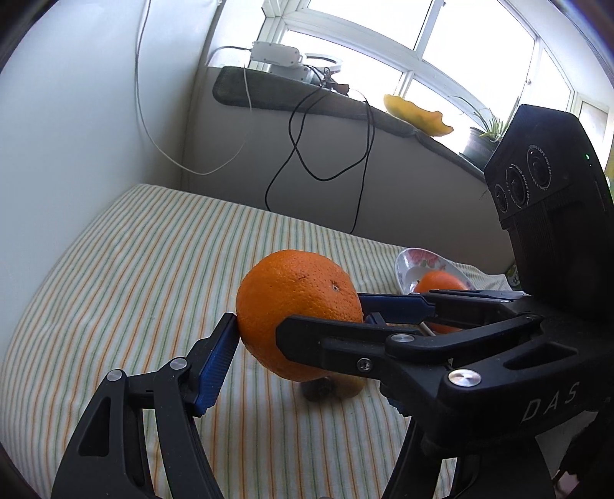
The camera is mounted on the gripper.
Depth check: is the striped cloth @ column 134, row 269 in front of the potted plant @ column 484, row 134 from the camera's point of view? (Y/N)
Y.
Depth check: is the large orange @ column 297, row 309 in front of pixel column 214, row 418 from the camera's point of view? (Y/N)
Y.
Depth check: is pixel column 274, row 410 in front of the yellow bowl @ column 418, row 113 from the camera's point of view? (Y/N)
Y.
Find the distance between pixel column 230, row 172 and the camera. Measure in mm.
473
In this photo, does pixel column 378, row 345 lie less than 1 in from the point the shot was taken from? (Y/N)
N.
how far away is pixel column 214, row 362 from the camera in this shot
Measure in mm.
79
